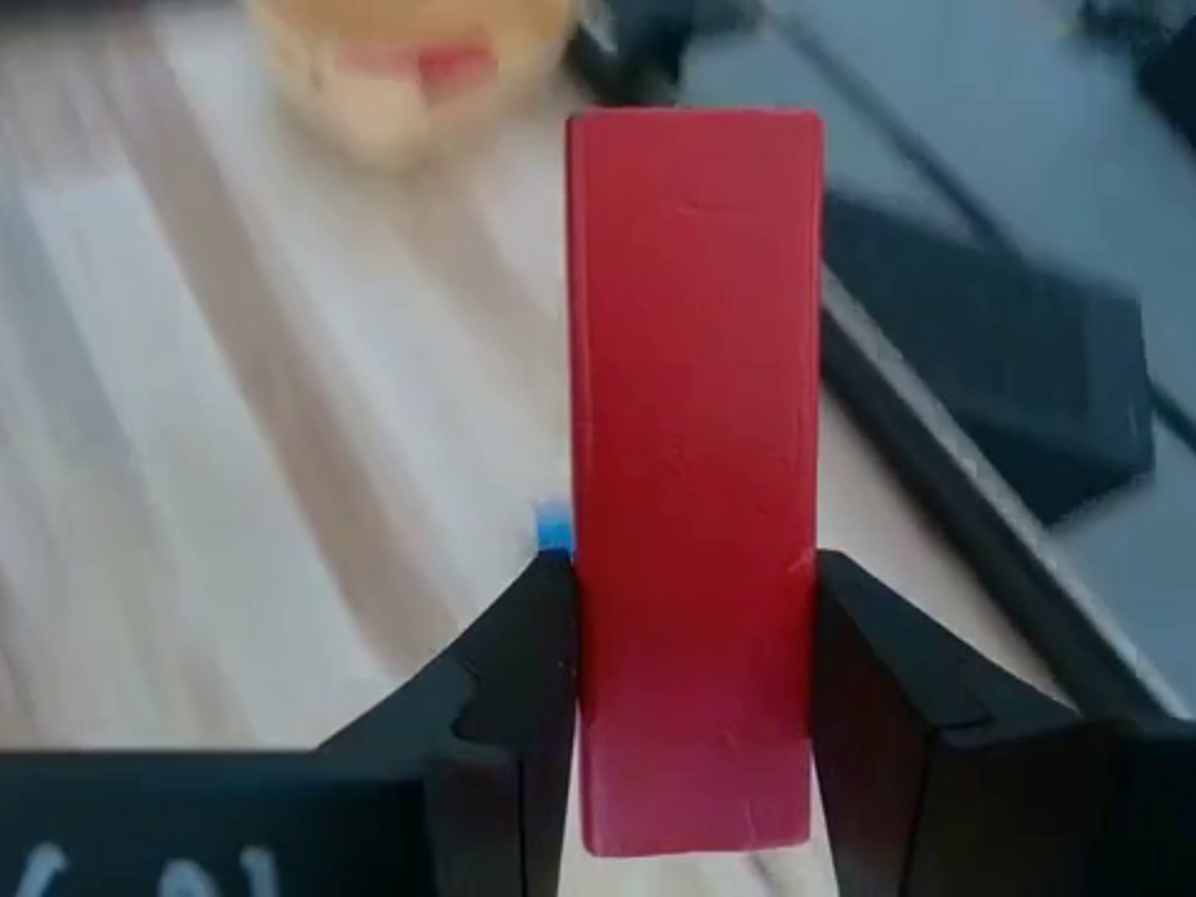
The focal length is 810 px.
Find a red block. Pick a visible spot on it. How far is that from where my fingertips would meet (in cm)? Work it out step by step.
Where the fingertips would meet: at (668, 594), depth ≈ 10.9 cm
Red block: at (691, 183), depth ≈ 9.4 cm
Ahead = object depth - fingertip depth = 9.4 - 10.9 = -1.5 cm
Right of the fingertips ≈ 0.1 cm
Down from the fingertips ≈ -5.0 cm
Total distance = √(ahead² + right² + down²) = √((-1.5)² + 0.1² + (-5.0)²) = 5.2 cm
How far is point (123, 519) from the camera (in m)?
0.273
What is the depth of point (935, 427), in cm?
35.0
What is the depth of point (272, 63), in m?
0.374
